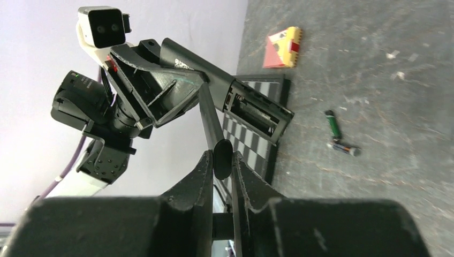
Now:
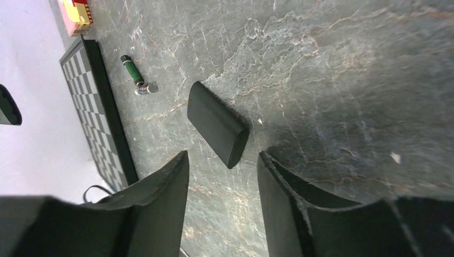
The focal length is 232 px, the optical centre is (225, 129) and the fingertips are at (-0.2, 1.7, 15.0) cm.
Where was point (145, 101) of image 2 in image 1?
[331, 154]
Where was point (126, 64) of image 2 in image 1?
[330, 119]
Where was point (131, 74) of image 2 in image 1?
[333, 128]
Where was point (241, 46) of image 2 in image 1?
out of view
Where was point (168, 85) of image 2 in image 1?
[380, 159]
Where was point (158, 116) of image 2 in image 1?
[343, 174]
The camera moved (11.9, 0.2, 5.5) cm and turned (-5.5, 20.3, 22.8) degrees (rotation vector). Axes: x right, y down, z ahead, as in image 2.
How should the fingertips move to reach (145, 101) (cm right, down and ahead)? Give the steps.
Same point in image 1: (331, 154)
Lens distortion: small
Without the rotation = (331, 154) rotated by (5.5, -20.3, -22.8) degrees = (241, 107)
Shift in x = 241 - 145 = 96 px
Pixels from centre = 241 - 225 = 16 px
Depth = (focal length * move right - pixels from centre * move ahead) / shift = (232 * 11.9 - 16 * 5.5) / 96 = (2760.8 - 88) / 96 = 2672.8 / 96 = 27.8 cm
Right of the camera = (x - centre x) * depth / focal length = (145 - 225) * 27.8 / 232 = -9.6 cm
Down from the camera = (y - centre y) * depth / focal length = (101 - 129) * 27.8 / 232 = -3.4 cm
Offset = (right, down, depth) - fingertips = (-9.6, -3.4, 27.8) - (-0.2, 1.7, 15.0) = (-9.4, -5.1, 12.8) cm
Between the fingers? no
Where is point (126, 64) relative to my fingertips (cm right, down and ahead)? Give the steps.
Same point in image 1: (330, 119)
Lens distortion: small
Without the rotation = (330, 119) rotated by (5.5, -20.3, -22.8) degrees = (229, 77)
Shift in x = 229 - 126 = 103 px
Pixels from centre = 229 - 225 = 4 px
Depth = (focal length * move right - pixels from centre * move ahead) / shift = (232 * 11.9 - 4 * 5.5) / 103 = (2760.8 - 22) / 103 = 2738.8 / 103 = 26.6 cm
Right of the camera ≈ -11.5 cm
Down from the camera ≈ -7.5 cm
Offset = (right, down, depth) - fingertips = (-11.5, -7.5, 26.6) - (-0.2, 1.7, 15.0) = (-11.3, -9.2, 11.6) cm
Between the fingers? no
